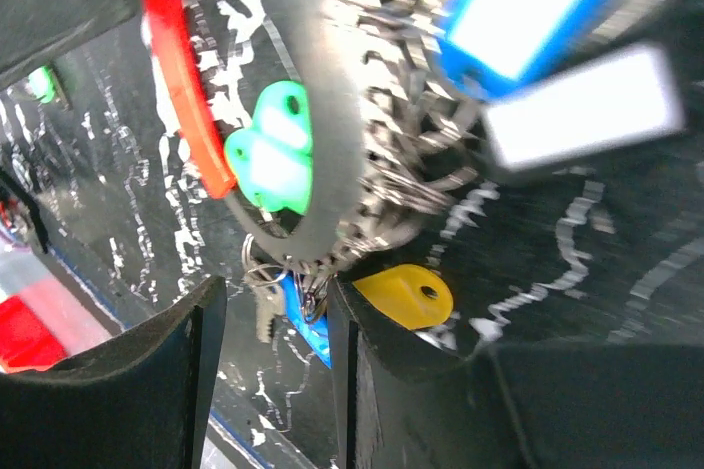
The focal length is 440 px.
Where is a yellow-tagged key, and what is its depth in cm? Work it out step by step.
Pixel: (406, 291)
Endpoints: (379, 273), (446, 319)
Apparent span = √((446 − 379)² + (319 − 273)²) = 81 px
True span ≈ 2.4 cm
Distance = focal length × true span / apparent span = 440 × 2.4 / 81 = 13.0 cm
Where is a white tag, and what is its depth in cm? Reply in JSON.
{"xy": [606, 106], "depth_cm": 8.0}
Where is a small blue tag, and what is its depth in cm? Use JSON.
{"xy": [512, 29], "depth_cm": 8.0}
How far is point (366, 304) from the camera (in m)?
0.111
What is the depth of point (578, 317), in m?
0.104
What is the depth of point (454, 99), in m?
0.098
